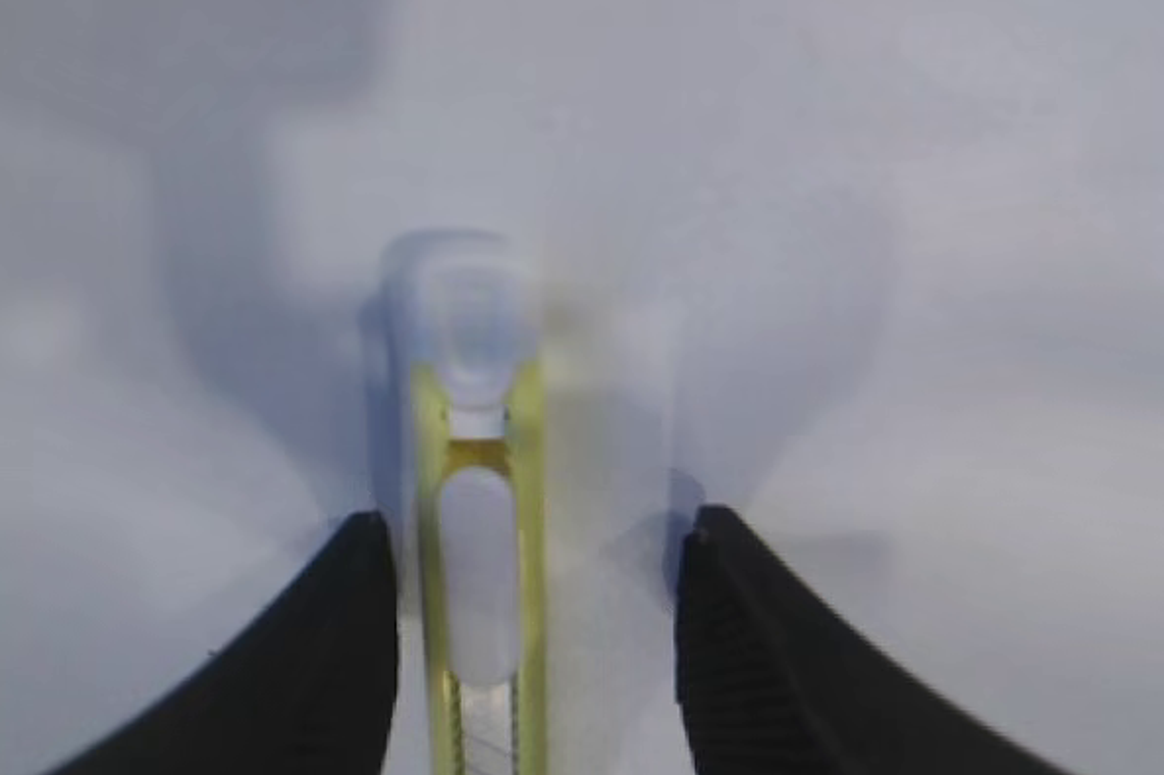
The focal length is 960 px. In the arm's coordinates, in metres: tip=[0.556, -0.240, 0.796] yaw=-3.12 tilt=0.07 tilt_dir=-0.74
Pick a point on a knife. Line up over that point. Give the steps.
Knife: pixel (474, 646)
Where the gripper would land: (530, 537)
Gap right in the picture ≈ -0.006 m
Gap up in the picture ≈ -0.009 m
Picture right, in the arm's axes = (cos(yaw), sin(yaw)) = (cos(-3.12), sin(-3.12)) = (-1.000, -0.022)
Picture up, in the arm's axes = (-sin(yaw), cos(yaw)) = (0.022, -1.000)
Move = gap right · picture right + gap up · picture up = -0.006 · (-1.000, -0.022) + (-0.009) · (0.022, -1.000) = (0.006, 0.009) m
Target = tip + move = (0.556, -0.240) + (0.006, 0.009) = (0.562, -0.231) m
Distance to move = √(0.006² + 0.009²) = 0.011 m
Lined up to begin with (within 0.02 m)? 0.011 < 0.02, so yes
